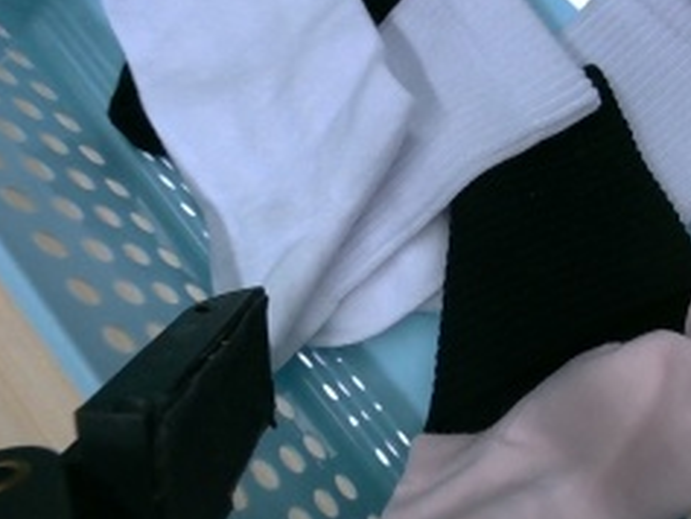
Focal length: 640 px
Between the black ribbed sock at (558, 246) and point (196, 68), the distance is 13.4 cm.
The range from the camera to point (485, 418) is 17.3 cm.
The camera is separated from point (380, 409) by 20.4 cm.
The black ribbed sock at (558, 246) has a depth from the camera of 16.9 cm.
The camera sees point (514, 494) at a depth of 15.4 cm.
The z-distance from the camera to point (540, 80) is 17.4 cm.
Of point (575, 205) and point (196, 68), the one farther from the camera is point (196, 68).
